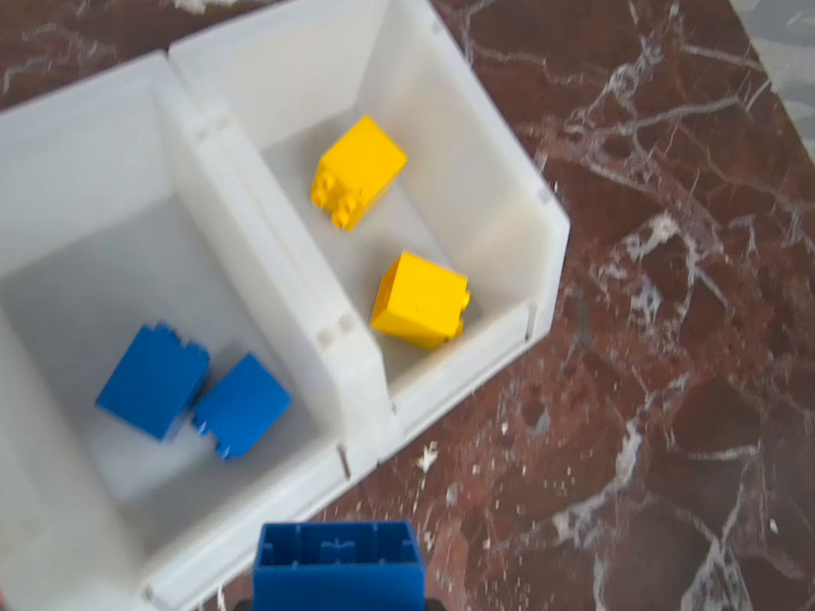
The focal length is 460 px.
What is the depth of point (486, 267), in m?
0.26
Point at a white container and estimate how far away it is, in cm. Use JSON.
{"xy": [345, 53], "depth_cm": 23.5}
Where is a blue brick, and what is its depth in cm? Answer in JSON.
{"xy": [337, 575], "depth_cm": 8.2}
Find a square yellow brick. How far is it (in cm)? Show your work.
Location: (359, 167)
Opposite edges: (330, 148), (379, 198)
Size in pixels = sqrt((379 - 330)**2 + (198 - 148)**2) = 70 px
Physical size ~ 3.5 cm
Distance = focal length * physical size / size in pixels = 460 * 3.5 / 70 = 23.0 cm
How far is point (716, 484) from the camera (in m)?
0.30
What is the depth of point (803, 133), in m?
0.43
